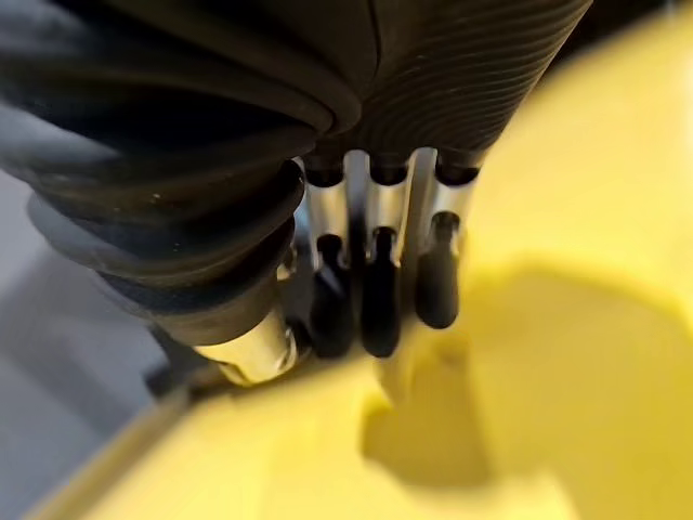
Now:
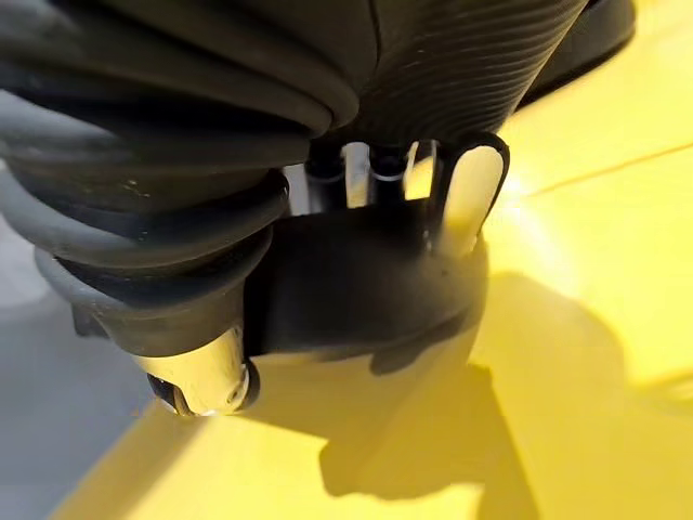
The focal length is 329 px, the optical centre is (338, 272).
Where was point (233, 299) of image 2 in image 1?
on the gripper
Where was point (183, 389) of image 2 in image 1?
on the gripper
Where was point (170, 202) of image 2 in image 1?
on the gripper
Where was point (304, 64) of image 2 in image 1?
on the gripper
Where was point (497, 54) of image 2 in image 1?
on the gripper
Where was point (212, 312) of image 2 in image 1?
on the gripper
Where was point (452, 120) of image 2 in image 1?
on the gripper
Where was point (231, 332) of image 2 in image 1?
on the gripper
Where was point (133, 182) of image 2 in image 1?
on the gripper
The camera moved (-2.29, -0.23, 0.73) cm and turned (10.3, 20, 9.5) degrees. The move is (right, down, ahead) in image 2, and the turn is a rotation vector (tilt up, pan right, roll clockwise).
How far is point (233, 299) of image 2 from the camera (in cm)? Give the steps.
Same point in image 1: it moves with the camera, so can't triangulate
Depth by eye ≈ 7.3 cm
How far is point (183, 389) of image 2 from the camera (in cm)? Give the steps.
Same point in image 1: it moves with the camera, so can't triangulate
Depth by eye ≈ 8.1 cm
